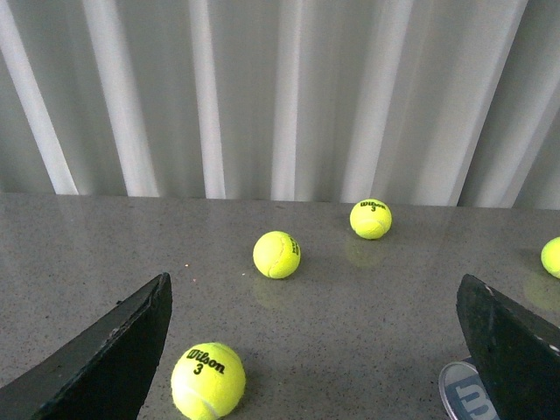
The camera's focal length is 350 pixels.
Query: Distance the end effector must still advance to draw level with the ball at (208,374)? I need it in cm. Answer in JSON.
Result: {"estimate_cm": 12.1}
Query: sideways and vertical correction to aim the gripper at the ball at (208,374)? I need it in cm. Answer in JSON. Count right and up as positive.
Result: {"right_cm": -7.2, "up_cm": -20.9}
